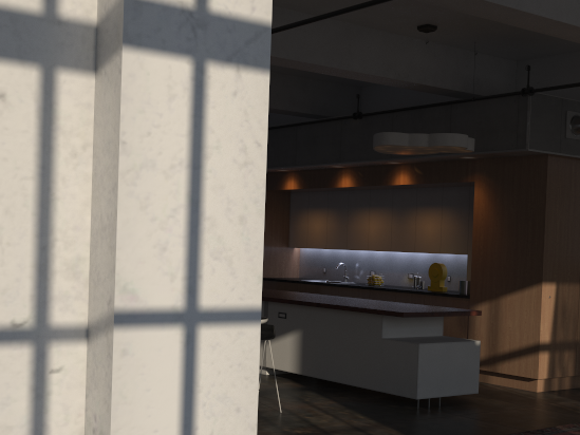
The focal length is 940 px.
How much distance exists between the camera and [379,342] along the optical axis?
31.4 feet

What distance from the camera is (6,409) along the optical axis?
2.07 metres

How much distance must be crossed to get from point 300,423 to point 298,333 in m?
2.52

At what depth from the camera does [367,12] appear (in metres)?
9.61

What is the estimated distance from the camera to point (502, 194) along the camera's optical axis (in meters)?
11.1

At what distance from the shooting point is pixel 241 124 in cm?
229

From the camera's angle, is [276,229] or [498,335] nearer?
[498,335]

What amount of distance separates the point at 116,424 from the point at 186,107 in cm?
75

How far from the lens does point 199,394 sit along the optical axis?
2218 millimetres

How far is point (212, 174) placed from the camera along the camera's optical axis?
2.24m

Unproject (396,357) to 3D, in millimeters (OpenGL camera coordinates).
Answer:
(1077, -1413, -9364)

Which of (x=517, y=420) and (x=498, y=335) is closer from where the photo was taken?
(x=517, y=420)

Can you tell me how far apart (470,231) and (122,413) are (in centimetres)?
1046

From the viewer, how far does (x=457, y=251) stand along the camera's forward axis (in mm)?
12341

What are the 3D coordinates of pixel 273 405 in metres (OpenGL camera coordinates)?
(-0.16, -1.85, -9.08)

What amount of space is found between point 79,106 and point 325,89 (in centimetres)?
1162

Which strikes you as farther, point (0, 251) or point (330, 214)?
point (330, 214)

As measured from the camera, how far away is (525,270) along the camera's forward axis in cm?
1075

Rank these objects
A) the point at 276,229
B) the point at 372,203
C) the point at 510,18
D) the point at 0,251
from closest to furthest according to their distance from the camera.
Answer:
the point at 0,251 < the point at 510,18 < the point at 372,203 < the point at 276,229

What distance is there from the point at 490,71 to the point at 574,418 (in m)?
4.49

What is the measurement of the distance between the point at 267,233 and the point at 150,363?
42.4 ft

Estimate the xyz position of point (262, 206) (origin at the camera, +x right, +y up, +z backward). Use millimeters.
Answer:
(-68, 27, -2331)

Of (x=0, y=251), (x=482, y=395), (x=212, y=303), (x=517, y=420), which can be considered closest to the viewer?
(x=0, y=251)
